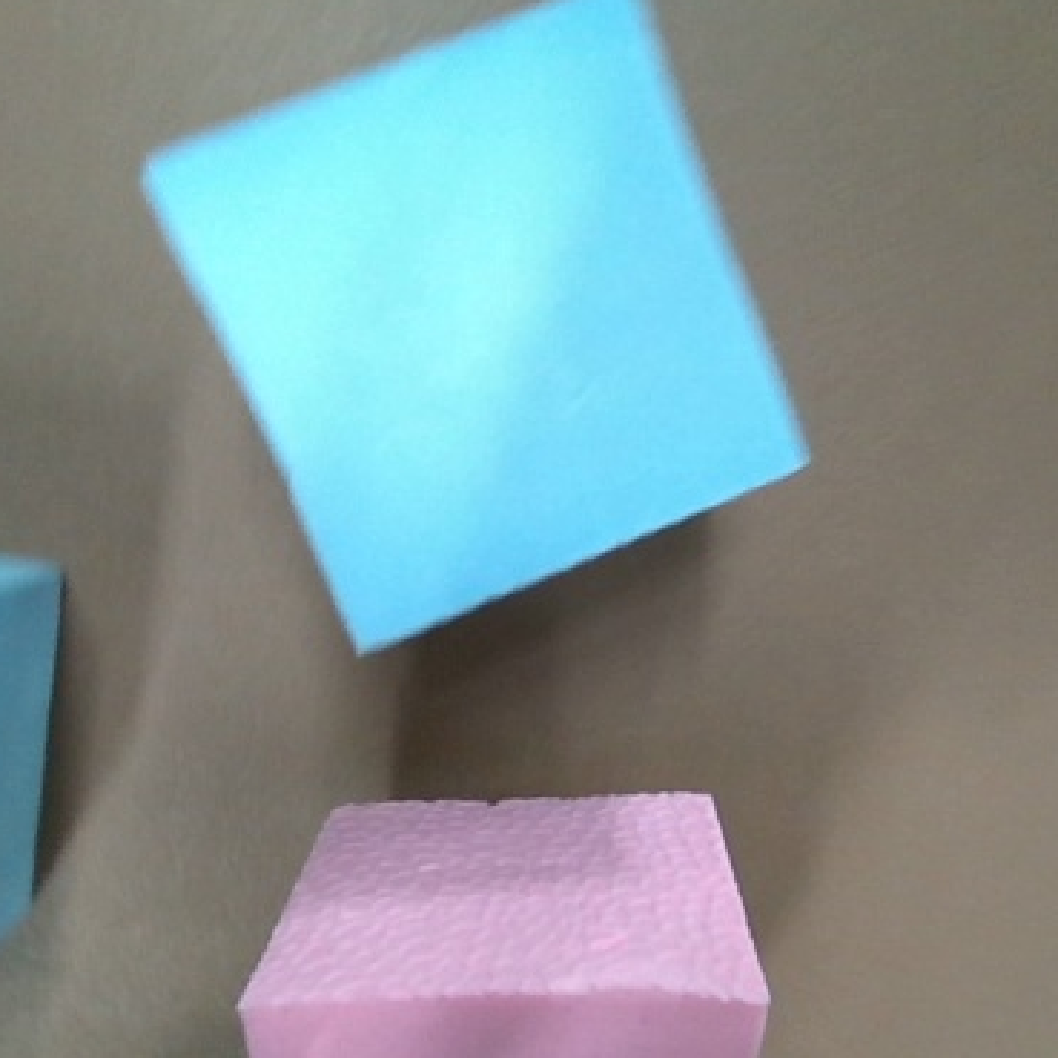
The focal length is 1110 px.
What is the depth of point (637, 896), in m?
0.146
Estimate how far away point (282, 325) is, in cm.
12.7
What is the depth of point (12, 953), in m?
0.196
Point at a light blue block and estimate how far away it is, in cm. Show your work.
Position in the image: (457, 262)
Edge pixels: (386, 67), (574, 563)
Size in the image = sqrt((574 - 386)**2 + (563 - 67)**2) = 530 px
True size ~ 6.0 cm
Depth = focal length * true size / size in the image = 1110 * 6.0 / 530 = 12.6 cm
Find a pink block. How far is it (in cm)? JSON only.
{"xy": [503, 1007], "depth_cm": 12.6}
